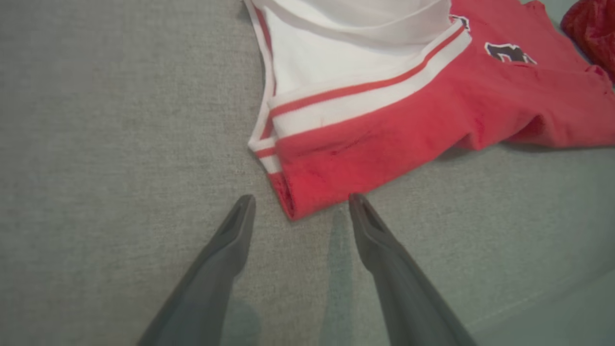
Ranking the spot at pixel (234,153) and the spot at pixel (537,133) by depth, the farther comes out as the spot at pixel (537,133).
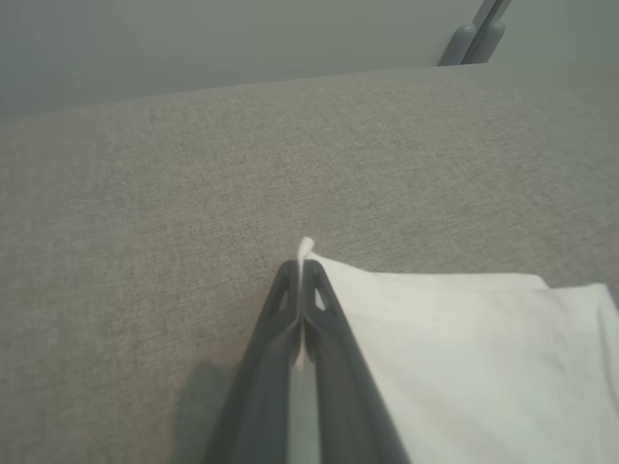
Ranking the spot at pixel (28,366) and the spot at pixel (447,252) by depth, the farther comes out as the spot at pixel (447,252).
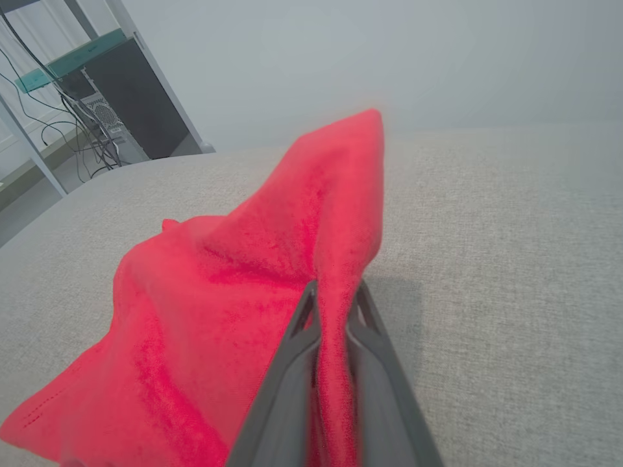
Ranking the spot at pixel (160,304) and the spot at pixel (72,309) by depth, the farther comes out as the spot at pixel (72,309).
